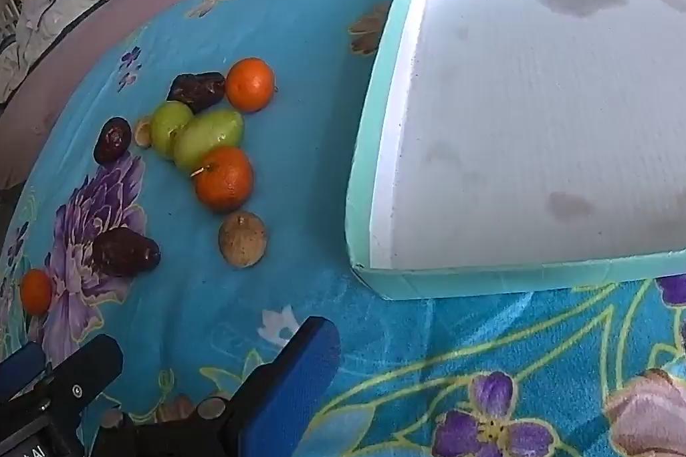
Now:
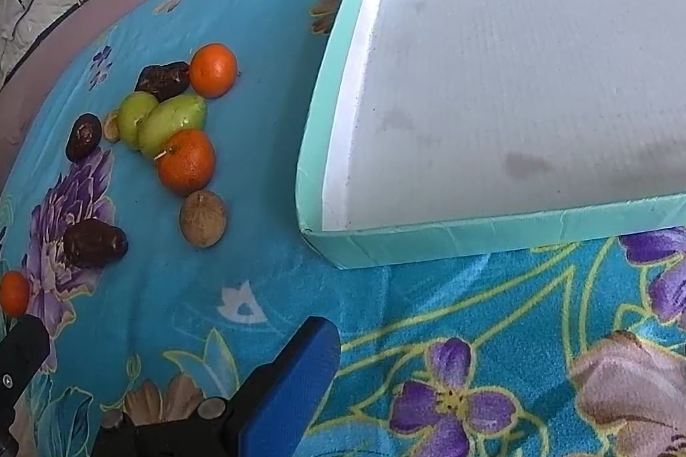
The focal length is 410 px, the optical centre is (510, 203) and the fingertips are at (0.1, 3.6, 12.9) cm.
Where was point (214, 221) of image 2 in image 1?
[256, 244]
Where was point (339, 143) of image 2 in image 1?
[385, 174]
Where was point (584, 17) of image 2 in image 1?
[625, 51]
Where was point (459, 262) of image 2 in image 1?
[503, 298]
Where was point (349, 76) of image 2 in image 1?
[393, 103]
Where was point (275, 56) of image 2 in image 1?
[315, 75]
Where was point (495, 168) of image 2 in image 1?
[539, 208]
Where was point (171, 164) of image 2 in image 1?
[209, 182]
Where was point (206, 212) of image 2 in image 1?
[248, 235]
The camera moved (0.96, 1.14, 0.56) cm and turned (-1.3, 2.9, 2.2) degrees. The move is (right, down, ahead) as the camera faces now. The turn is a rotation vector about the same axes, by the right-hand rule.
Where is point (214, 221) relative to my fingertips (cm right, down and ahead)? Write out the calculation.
Same point in image 1: (256, 244)
Lens distortion: too large to triangulate
Depth ≈ 15.0 cm
Right of the camera ≈ -13.3 cm
Down from the camera ≈ 0.8 cm
Offset = (right, down, depth) - fingertips = (-13.3, 0.8, 15.0) - (0.1, 3.6, 12.9) = (-13.4, -2.8, 2.1) cm
Between the fingers? no
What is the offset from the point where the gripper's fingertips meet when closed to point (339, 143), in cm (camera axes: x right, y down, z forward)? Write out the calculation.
Same point in image 1: (385, 174)
Lens distortion: too large to triangulate
Depth ≈ 16.7 cm
Right of the camera ≈ -7.4 cm
Down from the camera ≈ -2.6 cm
Offset = (right, down, depth) - fingertips = (-7.4, -2.6, 16.7) - (0.1, 3.6, 12.9) = (-7.5, -6.2, 3.8) cm
Between the fingers? no
